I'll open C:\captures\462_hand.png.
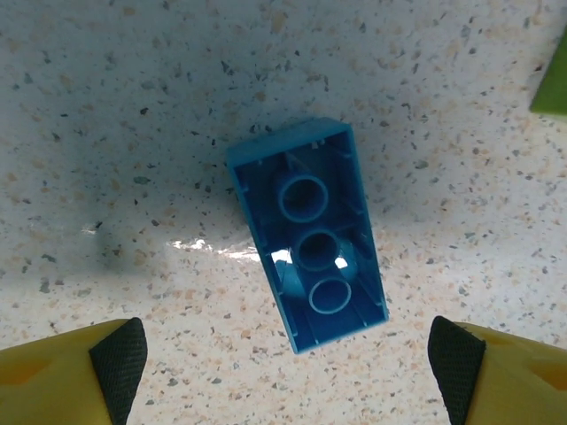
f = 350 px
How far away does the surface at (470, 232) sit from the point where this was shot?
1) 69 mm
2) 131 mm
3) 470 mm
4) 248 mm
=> 2
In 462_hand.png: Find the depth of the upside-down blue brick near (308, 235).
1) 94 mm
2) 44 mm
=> 1
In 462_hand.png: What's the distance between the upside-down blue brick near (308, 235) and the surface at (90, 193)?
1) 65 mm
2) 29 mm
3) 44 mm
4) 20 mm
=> 1
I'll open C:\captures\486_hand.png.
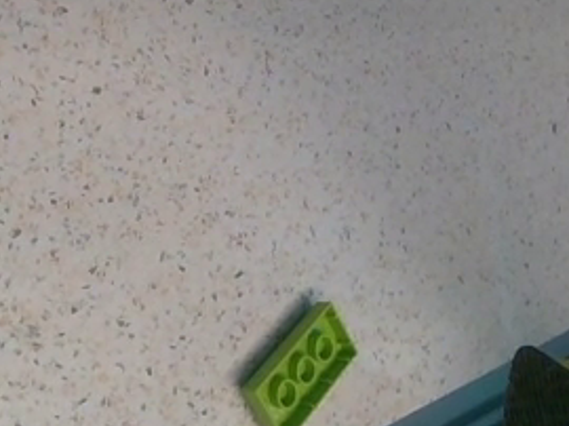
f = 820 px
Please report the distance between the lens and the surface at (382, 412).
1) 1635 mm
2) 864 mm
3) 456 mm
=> 3
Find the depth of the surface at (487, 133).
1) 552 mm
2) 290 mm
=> 1
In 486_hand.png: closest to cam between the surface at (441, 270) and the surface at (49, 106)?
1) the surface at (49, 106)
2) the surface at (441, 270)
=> 1
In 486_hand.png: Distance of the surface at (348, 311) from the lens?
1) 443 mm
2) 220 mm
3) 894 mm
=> 1
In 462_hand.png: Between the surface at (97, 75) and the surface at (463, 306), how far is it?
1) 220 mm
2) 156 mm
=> 2
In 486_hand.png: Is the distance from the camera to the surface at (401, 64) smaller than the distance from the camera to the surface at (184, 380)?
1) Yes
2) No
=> 2
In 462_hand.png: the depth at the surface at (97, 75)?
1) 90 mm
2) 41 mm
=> 1
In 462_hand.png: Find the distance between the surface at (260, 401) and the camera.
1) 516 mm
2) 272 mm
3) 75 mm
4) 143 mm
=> 4
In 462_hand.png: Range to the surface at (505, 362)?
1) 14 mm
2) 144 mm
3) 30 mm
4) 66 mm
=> 4
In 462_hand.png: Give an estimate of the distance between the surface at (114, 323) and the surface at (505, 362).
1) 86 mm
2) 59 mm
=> 1
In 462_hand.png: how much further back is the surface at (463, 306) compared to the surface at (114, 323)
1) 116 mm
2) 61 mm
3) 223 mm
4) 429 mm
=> 2
